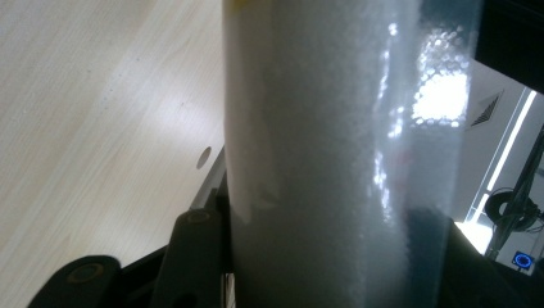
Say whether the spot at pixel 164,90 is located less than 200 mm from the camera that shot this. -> No.
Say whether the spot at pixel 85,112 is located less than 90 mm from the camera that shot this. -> No.
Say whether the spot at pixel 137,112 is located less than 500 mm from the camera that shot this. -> Yes.
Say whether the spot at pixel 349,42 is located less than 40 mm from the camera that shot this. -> No.
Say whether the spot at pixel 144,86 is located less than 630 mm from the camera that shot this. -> Yes.
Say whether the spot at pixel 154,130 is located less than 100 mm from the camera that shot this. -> No.
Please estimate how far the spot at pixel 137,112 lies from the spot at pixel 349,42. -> Around 268 mm.
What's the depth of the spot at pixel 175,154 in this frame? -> Around 406 mm.
